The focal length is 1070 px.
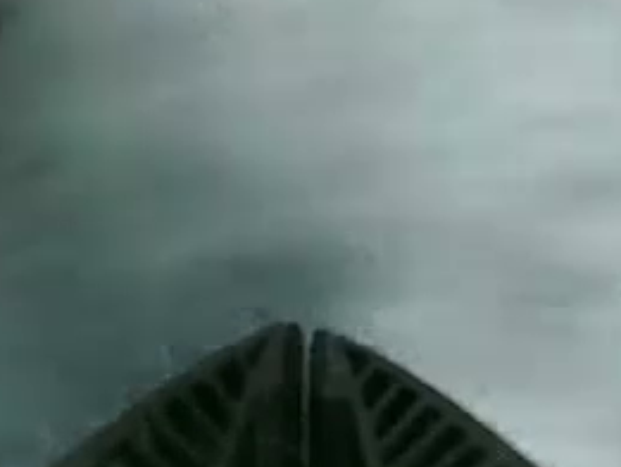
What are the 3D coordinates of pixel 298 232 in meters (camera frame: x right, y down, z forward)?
(-0.002, 0.000, 0.140)

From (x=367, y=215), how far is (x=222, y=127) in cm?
2.3

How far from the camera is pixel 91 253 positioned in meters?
0.143

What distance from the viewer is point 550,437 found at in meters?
0.133

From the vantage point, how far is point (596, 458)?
0.432ft

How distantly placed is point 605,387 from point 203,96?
6.4 centimetres

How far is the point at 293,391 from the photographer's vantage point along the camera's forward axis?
4.65 inches

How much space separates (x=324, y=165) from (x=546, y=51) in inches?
1.28

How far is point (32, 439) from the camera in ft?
0.468

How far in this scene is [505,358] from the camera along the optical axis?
0.441ft

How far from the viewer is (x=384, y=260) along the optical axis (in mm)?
138

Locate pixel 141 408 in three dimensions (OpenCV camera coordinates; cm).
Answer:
(-1.7, 1.7, 10.9)

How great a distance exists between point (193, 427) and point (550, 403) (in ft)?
0.156

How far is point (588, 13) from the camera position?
0.446ft

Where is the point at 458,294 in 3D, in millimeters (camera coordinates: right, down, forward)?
(19, 8, 136)

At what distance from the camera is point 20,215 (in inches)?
5.71
